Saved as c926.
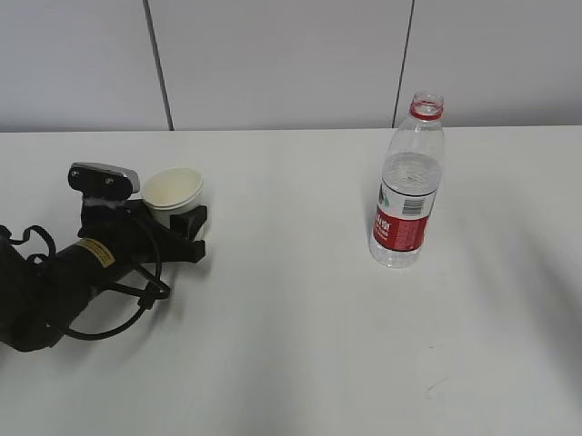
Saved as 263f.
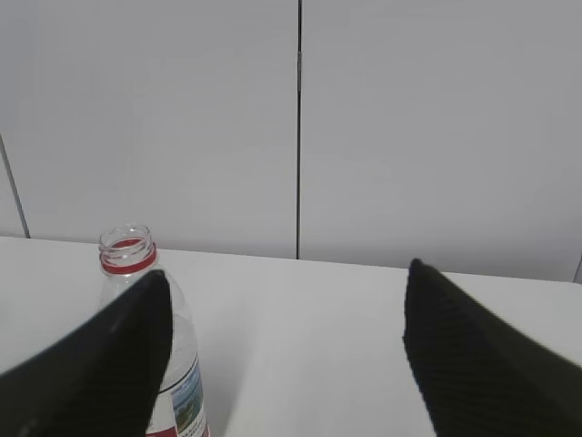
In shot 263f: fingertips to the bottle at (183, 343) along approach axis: 13 centimetres
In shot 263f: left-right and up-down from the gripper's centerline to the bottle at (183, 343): Left: 7 centimetres / down: 13 centimetres
